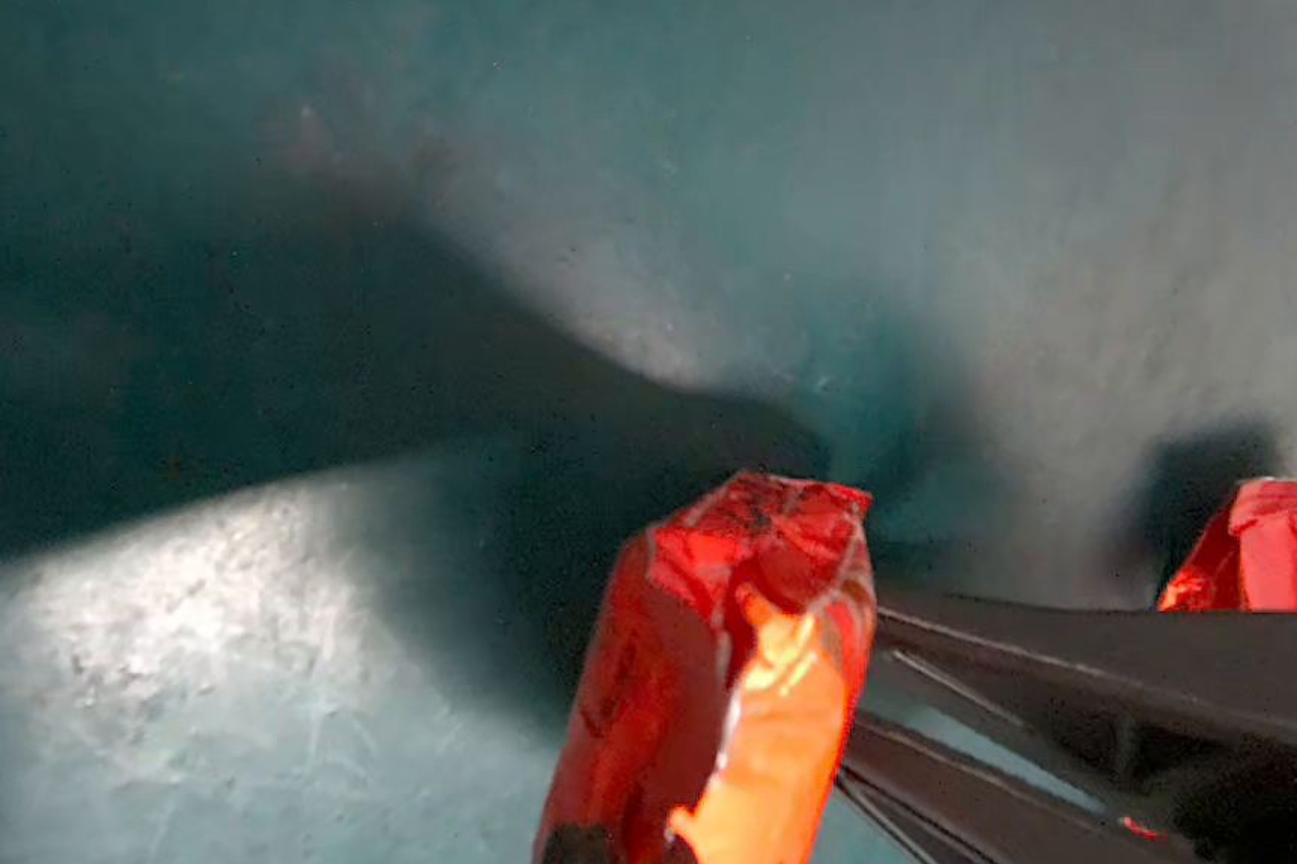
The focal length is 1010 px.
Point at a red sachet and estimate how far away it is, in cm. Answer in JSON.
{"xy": [722, 676], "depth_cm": 9.2}
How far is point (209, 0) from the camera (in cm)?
10.1
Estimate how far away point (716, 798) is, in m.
0.09
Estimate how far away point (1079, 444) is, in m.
0.19
